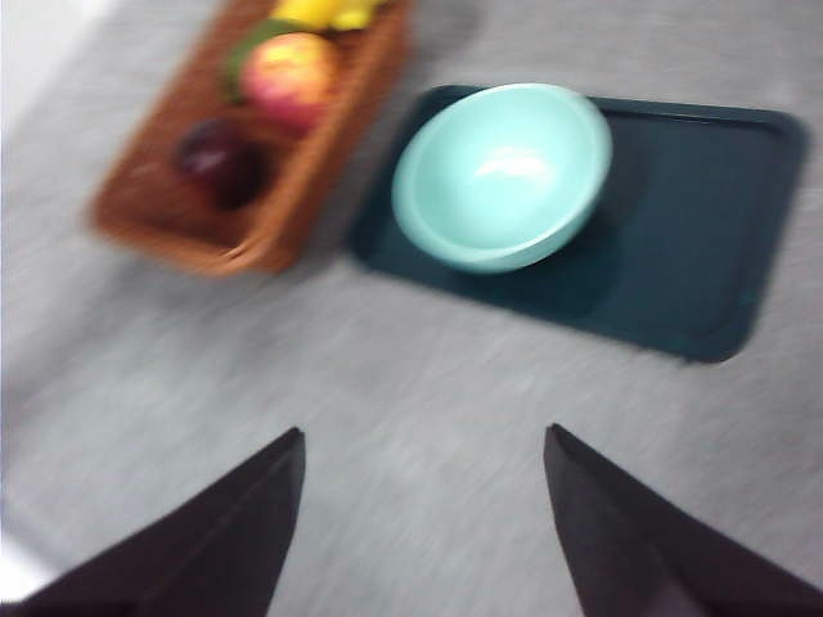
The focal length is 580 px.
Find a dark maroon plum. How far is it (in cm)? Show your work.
Location: (215, 154)
Edges: (202, 185), (245, 137)
Apparent span = sqrt((245 - 202)^2 + (185 - 137)^2) = 64 px
Physical span: about 5.0 cm
Distance = focal length * physical span / apparent span = 580 * 5.0 / 64 = 45.3 cm
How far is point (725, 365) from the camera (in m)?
0.30
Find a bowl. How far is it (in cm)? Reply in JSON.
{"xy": [498, 180], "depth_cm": 39.5}
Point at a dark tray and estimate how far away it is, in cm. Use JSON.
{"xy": [664, 273], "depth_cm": 33.3}
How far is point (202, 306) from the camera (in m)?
0.46
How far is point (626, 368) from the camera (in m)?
0.32
